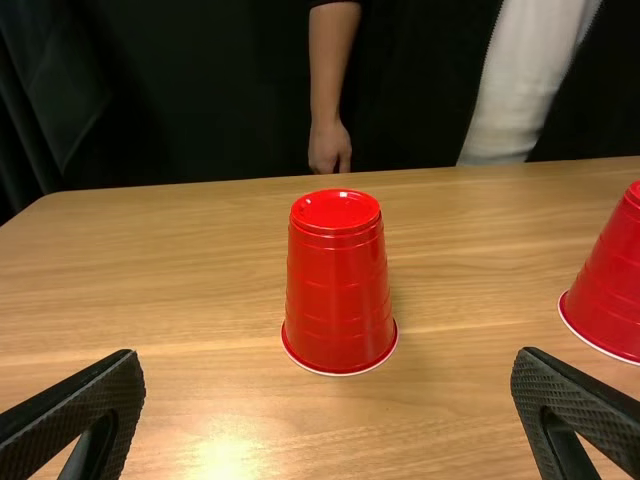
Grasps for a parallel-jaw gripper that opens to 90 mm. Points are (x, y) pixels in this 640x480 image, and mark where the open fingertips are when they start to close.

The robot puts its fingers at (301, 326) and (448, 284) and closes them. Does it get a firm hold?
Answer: No

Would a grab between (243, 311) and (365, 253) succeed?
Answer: No

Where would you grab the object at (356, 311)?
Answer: [[271, 254], [399, 251]]

